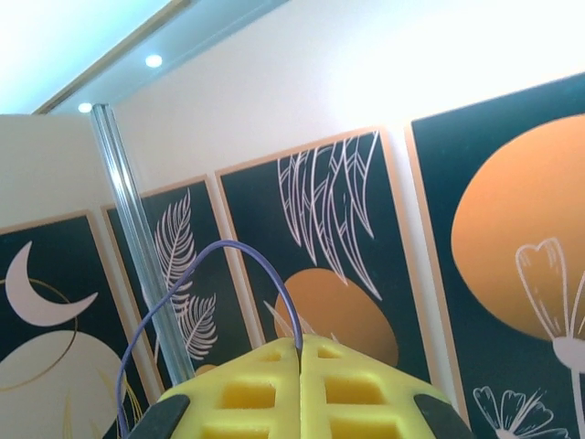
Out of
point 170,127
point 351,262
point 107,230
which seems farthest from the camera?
point 107,230

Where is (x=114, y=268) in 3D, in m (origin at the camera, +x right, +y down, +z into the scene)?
(-0.385, 0.098, 0.778)

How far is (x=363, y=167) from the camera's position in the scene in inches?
19.87

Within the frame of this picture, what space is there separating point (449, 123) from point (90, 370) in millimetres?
781

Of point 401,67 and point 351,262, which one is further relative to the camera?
point 351,262

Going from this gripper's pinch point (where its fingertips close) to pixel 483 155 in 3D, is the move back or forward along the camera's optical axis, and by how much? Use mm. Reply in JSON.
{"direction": "forward", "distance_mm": 326}

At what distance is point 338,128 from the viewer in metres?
0.51

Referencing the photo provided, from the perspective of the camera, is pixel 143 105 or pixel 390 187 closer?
pixel 390 187

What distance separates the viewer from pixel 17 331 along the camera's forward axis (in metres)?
0.63

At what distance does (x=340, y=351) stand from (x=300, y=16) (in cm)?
52.6

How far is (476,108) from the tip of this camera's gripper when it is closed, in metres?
0.42

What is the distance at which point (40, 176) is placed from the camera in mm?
687

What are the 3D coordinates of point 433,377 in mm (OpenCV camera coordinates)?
(208, 226, 526)

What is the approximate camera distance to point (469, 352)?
0.49m

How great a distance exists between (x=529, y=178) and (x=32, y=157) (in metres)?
0.81

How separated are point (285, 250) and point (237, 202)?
12.6cm

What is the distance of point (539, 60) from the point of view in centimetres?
36.9

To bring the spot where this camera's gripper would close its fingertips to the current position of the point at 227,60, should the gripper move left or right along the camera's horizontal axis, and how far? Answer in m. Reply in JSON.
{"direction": "left", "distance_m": 0.109}

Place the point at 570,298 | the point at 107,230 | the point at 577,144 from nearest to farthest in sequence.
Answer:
the point at 577,144
the point at 570,298
the point at 107,230

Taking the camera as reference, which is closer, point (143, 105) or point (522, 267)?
point (522, 267)

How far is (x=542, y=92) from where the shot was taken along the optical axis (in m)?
0.38

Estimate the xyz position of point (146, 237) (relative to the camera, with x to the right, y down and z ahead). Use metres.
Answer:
(-0.330, 0.032, 0.815)

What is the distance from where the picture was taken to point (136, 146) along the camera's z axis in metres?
0.77

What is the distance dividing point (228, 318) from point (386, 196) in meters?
0.43

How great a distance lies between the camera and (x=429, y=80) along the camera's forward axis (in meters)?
0.43

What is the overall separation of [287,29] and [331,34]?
72 mm

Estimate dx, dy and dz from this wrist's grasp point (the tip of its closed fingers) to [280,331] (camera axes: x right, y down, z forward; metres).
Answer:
(-0.025, 0.168, 0.583)
